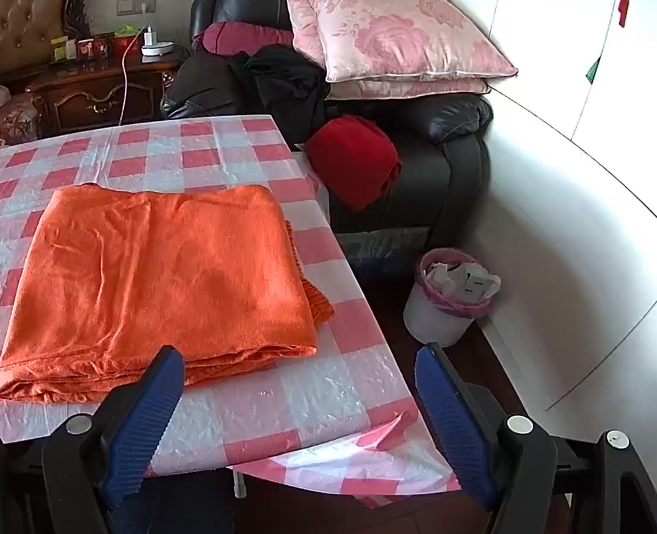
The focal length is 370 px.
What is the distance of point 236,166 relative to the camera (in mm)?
510

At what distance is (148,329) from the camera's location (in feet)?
0.902

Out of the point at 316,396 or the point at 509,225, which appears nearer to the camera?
the point at 316,396

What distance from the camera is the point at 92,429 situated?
64 mm

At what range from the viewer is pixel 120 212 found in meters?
0.349

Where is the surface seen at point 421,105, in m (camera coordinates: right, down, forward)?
(0.268, -0.452, 0.948)

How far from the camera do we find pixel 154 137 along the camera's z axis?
1.812 feet

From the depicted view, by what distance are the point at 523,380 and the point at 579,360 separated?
0.230m

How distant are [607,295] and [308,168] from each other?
2.517 ft

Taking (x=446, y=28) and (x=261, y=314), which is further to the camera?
(x=446, y=28)

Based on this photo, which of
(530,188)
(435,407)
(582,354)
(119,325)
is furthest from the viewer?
(530,188)

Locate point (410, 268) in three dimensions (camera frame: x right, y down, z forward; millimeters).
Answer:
(257, 6, 1132)

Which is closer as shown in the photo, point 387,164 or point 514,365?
point 387,164

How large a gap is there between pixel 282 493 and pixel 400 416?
62.2 centimetres

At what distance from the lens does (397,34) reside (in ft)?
2.531

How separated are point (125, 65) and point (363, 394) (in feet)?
4.201

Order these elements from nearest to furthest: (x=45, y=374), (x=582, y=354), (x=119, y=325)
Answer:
(x=45, y=374) → (x=119, y=325) → (x=582, y=354)

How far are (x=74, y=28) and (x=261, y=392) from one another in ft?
5.509

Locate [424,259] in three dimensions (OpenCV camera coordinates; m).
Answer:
(0.277, -0.020, 1.033)

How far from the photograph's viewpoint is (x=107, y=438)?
0.063 metres

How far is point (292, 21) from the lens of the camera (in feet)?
3.163

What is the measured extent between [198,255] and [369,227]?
26.76 inches

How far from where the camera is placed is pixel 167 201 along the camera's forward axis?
1.203 feet
